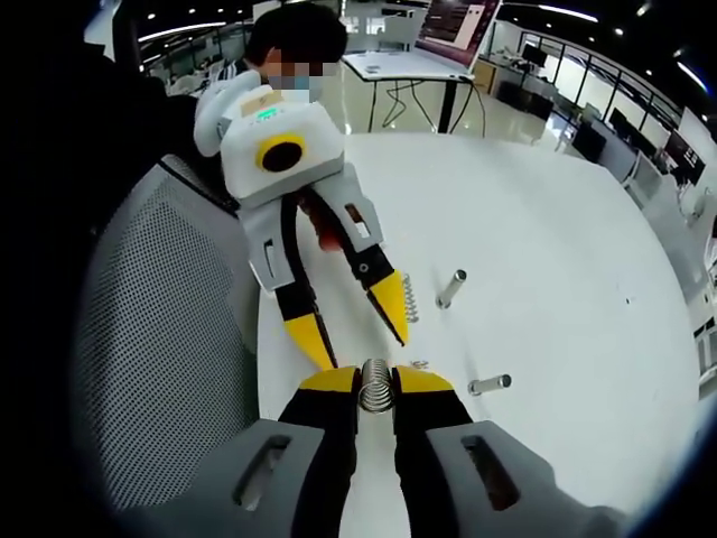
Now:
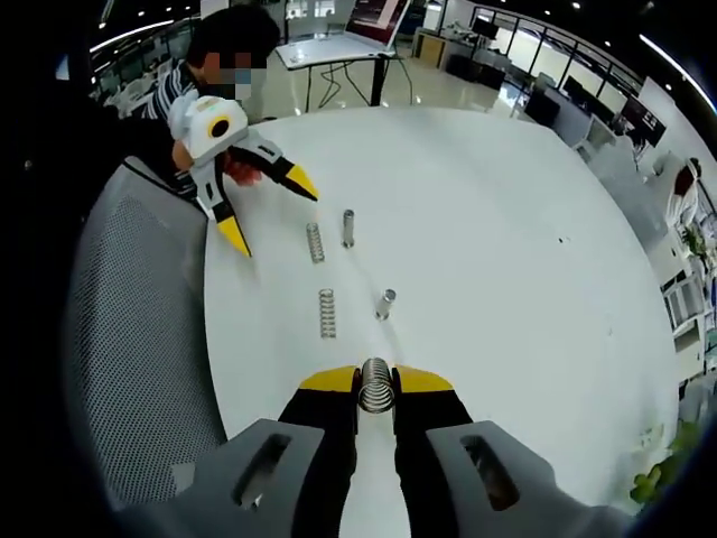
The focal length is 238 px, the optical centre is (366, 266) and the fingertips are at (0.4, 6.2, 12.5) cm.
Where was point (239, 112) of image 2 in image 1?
[326, 127]
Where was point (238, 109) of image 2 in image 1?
[324, 121]
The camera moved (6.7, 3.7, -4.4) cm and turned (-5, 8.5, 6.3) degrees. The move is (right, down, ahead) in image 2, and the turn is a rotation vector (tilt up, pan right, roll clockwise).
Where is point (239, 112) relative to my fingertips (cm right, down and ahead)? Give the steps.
Same point in image 1: (326, 127)
Lens distortion: too large to triangulate
Depth ~ 18.1 cm
Right of the camera ~ -13.2 cm
Down from the camera ~ -15.8 cm
From the fingertips = (right, down, depth) - fingertips = (-13.2, -15.8, 18.1) - (0.4, 6.2, 12.5) = (-13.6, -22.0, 5.6) cm
Would closing now pinch that exact spot? no
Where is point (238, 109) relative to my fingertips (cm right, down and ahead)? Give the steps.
Same point in image 1: (324, 121)
Lens distortion: too large to triangulate
Depth ~ 17.8 cm
Right of the camera ~ -13.2 cm
Down from the camera ~ -16.1 cm
From the fingertips = (right, down, depth) - fingertips = (-13.2, -16.1, 17.8) - (0.4, 6.2, 12.5) = (-13.6, -22.3, 5.3) cm
Would closing now pinch that exact spot? no
